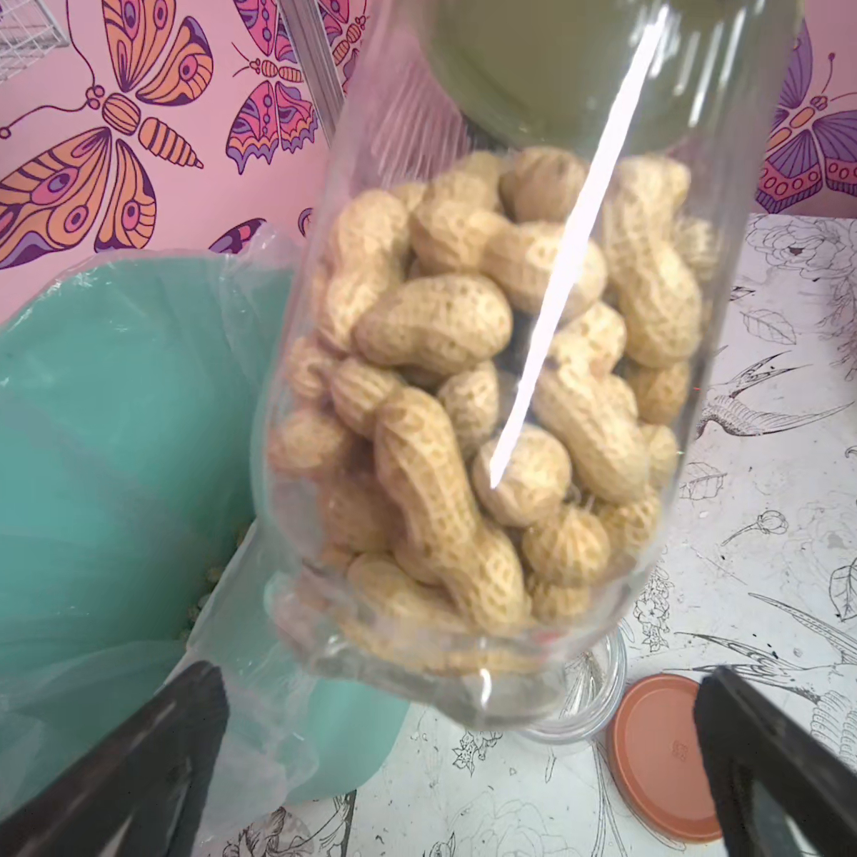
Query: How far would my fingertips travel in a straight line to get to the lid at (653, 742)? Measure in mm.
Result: 274 mm.
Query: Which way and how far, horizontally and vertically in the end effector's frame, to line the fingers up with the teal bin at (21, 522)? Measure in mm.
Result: 235 mm to the left and 74 mm down.
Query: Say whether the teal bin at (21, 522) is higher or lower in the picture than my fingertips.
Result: Higher.
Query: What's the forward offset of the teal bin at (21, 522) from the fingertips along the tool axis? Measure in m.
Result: 0.144 m.
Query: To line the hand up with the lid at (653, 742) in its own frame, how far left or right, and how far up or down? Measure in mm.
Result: 120 mm to the right and 216 mm down.
